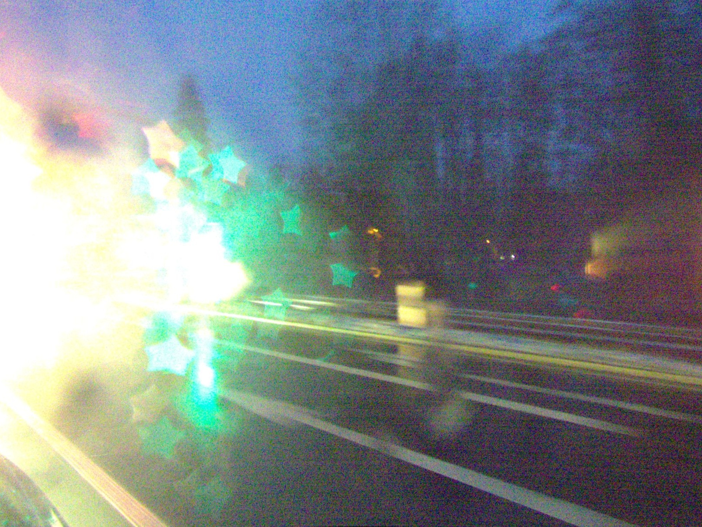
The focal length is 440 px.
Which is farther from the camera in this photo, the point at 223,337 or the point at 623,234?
the point at 623,234

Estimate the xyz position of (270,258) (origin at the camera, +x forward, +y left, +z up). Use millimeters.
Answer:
(35009, 6373, 424)

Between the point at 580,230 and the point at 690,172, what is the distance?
507cm

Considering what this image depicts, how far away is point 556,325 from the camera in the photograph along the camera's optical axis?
35.5ft

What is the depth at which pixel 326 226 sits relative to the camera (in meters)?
28.9

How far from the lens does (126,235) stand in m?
57.9

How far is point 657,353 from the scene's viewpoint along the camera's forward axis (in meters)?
7.97

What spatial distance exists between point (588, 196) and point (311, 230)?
1651 centimetres

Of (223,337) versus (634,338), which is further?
(223,337)

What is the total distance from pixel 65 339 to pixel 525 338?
30.5ft

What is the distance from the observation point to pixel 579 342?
9.06 metres

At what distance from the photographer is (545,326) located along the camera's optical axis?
11.0 metres

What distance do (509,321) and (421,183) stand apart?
32.4 meters

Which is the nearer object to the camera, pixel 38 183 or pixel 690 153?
pixel 690 153

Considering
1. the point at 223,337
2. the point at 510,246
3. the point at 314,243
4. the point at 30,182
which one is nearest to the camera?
the point at 223,337

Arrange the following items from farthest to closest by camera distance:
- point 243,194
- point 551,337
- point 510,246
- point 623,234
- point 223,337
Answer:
point 243,194 → point 510,246 → point 623,234 → point 223,337 → point 551,337

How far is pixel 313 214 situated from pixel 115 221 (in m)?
39.1

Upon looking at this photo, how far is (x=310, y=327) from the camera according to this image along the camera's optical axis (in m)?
10.4

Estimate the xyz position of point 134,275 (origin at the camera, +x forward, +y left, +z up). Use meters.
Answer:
(50.04, 24.28, -1.34)

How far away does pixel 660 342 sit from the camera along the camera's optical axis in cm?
919

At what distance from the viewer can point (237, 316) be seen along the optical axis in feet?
41.2

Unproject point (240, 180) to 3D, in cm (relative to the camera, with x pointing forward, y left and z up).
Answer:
(7316, 1824, 1342)

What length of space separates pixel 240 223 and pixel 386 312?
60.7 metres
